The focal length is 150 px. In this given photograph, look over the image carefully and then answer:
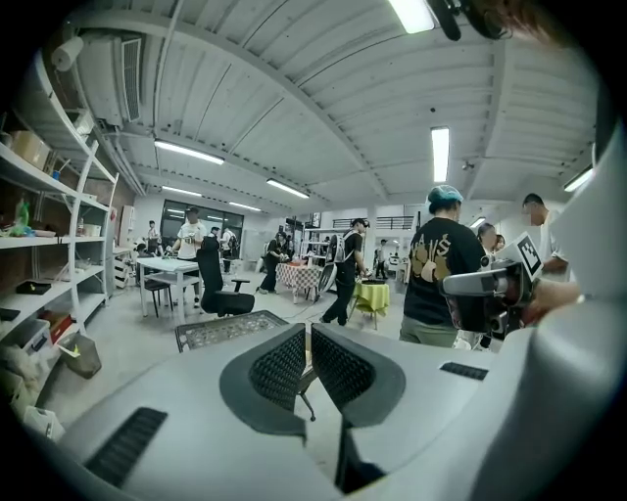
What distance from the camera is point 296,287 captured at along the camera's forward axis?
2929 millimetres

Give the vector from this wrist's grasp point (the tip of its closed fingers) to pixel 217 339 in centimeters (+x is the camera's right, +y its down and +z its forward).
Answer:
(-47.6, 40.0, 50.1)

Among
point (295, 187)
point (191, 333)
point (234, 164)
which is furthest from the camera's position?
point (295, 187)

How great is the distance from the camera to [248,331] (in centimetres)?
74.4

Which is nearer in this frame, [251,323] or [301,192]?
[251,323]

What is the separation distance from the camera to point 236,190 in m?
4.39

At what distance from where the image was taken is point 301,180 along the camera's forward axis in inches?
139.19

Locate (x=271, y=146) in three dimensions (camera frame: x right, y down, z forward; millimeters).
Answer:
(-679, -1849, 2255)

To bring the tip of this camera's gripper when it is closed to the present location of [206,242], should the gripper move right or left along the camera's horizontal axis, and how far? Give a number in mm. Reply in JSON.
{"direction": "left", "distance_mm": 1114}

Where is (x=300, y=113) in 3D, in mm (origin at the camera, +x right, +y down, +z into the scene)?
(-131, -1806, 1534)

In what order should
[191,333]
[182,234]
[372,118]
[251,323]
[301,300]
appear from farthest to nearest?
[301,300] → [182,234] → [372,118] → [251,323] → [191,333]

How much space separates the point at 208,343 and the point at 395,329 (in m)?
2.50

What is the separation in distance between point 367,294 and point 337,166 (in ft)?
8.16

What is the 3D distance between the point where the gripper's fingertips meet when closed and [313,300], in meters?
3.36

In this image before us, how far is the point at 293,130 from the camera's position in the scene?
186.4 cm

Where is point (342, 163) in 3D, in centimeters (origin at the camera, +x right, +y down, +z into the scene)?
(63.2, -170.5, 262.7)

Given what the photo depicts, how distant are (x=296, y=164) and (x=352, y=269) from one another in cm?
241.4

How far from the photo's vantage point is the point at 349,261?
1.97 meters

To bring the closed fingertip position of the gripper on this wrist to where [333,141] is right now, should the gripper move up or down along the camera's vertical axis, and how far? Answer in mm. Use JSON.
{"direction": "up", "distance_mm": 1564}

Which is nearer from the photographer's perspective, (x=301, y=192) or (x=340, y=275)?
(x=340, y=275)

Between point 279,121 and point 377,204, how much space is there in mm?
3197

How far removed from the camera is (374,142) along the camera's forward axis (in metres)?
1.88

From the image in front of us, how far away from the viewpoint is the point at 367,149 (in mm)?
2069

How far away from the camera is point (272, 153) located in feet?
8.07

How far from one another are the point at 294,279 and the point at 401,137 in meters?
3.09

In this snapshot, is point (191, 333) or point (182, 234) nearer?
point (191, 333)

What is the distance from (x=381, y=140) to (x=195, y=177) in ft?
15.26
